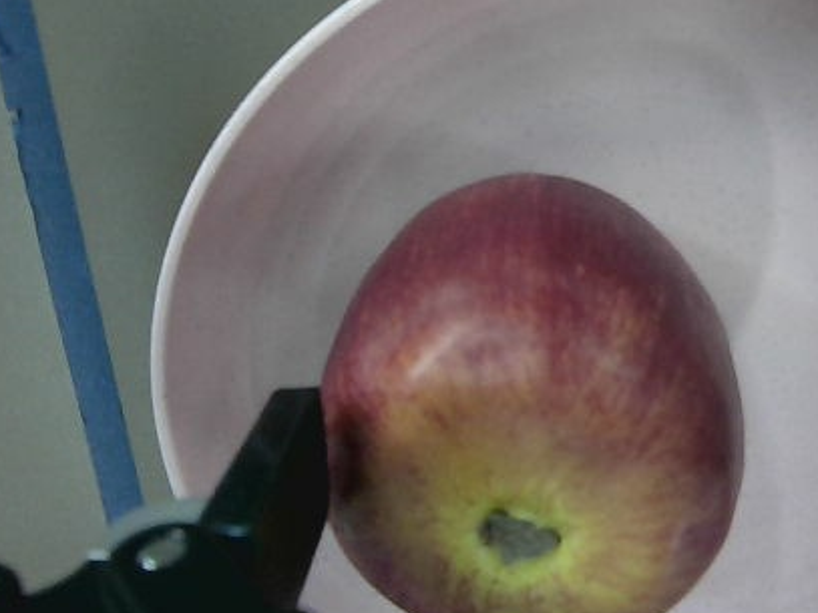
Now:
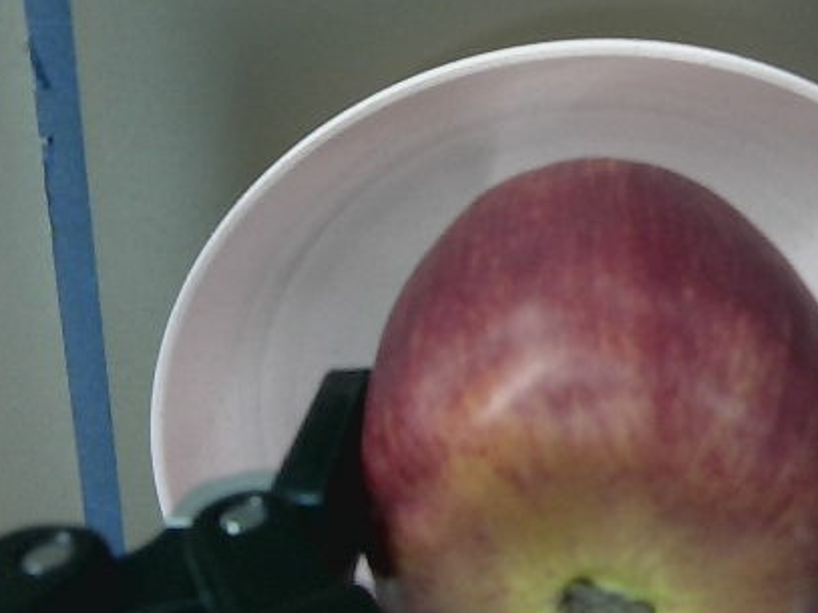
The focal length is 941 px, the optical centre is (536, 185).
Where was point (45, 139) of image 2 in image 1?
[13, 112]
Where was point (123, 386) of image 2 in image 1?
[130, 380]
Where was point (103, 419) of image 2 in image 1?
[113, 418]
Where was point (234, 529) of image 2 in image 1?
on the gripper
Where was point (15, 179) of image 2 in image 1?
out of view
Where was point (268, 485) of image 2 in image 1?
on the gripper
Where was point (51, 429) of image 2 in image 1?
[59, 435]
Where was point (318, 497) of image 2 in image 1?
on the gripper
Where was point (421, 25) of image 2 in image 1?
out of view
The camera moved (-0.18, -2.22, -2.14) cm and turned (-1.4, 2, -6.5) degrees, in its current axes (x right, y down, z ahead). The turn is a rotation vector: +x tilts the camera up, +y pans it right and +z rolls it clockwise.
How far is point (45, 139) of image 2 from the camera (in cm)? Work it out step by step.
Match in image 1: (13, 112)
Lens distortion: small
Without the rotation = (13, 112) rotated by (1.4, -2, 6.5) degrees = (-19, 25)
Disparity in y = 25 - 139 = -114 px
Pixels from centre = 25 - 185 = -160 px
Depth = (focal length × move down - pixels from centre × move ahead) / disparity = (941 × (-2.22) - (-160) × (-2.14)) / (-114) = (-2089.02 - 342.4) / (-114) = -2431.42 / (-114) = 21.3 cm
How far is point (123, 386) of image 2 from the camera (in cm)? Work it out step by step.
Match in image 1: (130, 380)
Lens distortion: small
Without the rotation = (130, 380) rotated by (1.4, -2, 6.5) degrees = (74, 310)
Disparity in y = 310 - 386 = -76 px
Pixels from centre = 310 - 185 = 125 px
Depth = (focal length × move down - pixels from centre × move ahead) / disparity = (941 × (-2.22) - 125 × (-2.14)) / (-76) = (-2089.02 - (-267.5)) / (-76) = -1821.52 / (-76) = 24.0 cm
